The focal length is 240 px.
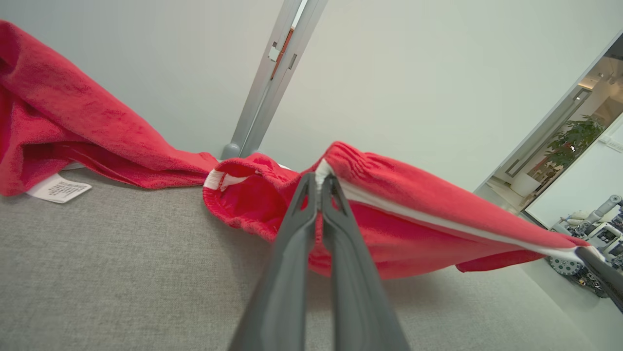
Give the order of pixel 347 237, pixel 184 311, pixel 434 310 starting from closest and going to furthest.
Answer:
pixel 347 237 → pixel 184 311 → pixel 434 310

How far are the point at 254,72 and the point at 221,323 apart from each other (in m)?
0.49

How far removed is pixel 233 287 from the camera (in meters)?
0.17

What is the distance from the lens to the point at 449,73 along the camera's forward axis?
0.66m

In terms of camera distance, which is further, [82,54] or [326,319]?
[82,54]

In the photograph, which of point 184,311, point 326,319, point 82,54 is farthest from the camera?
point 82,54

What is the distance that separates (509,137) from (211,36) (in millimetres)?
1045

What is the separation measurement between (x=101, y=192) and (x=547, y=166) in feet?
16.16

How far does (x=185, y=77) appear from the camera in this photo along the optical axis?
0.49 metres

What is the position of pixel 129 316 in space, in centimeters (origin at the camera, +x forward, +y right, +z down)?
(13.1, -10.6, 8.6)

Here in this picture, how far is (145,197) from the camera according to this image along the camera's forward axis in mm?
203

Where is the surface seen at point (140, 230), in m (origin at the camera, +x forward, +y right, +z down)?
(0.176, -0.130, 0.048)

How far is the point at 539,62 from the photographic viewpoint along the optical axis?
28.50 inches

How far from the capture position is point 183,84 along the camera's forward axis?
1.643 ft

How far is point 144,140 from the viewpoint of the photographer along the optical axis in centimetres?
19.4

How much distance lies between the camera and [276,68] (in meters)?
0.54

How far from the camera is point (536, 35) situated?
667 mm

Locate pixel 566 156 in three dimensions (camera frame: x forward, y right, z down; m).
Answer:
(3.213, 3.615, -0.161)

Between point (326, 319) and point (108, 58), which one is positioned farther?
point (108, 58)

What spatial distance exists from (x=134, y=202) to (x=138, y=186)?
17mm

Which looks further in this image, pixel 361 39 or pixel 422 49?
pixel 422 49

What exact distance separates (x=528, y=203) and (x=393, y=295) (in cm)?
444.6

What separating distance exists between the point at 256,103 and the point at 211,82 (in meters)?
0.10
